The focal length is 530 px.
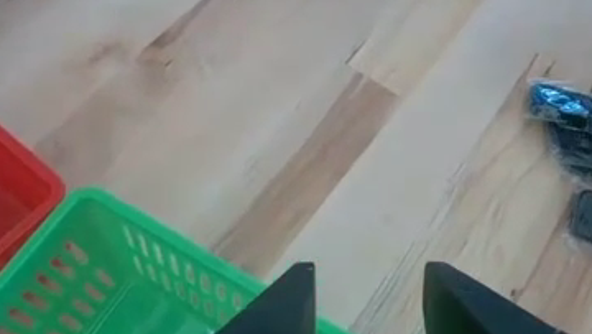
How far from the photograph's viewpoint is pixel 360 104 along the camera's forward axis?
28.4 cm

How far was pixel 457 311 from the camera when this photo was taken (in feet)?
0.272

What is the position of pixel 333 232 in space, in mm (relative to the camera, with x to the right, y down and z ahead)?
(18, 31, 249)

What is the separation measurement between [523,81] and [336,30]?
11.0cm

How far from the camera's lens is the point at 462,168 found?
265 millimetres

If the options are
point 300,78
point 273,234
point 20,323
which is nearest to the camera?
point 20,323

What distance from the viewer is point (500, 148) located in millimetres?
271

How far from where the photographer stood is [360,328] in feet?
0.747

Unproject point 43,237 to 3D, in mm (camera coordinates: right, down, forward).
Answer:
(-85, 24, 184)

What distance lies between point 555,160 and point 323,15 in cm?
15.2

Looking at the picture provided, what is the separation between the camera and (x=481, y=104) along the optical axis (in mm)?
285

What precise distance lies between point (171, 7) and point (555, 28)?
226 mm

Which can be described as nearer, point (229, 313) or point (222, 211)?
point (229, 313)

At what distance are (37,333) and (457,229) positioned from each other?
182mm

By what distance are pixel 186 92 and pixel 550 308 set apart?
207 millimetres

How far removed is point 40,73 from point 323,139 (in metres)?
0.153

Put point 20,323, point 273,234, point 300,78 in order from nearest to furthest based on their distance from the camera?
point 20,323, point 273,234, point 300,78

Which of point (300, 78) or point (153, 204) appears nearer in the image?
point (153, 204)

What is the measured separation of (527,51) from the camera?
30.3 centimetres

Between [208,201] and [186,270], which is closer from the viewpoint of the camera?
[186,270]

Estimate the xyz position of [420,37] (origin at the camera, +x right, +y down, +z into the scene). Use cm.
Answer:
(7.2, -7.5, 30.6)

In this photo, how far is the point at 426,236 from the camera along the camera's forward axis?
24.8 centimetres

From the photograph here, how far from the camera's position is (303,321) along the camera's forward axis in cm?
7.8
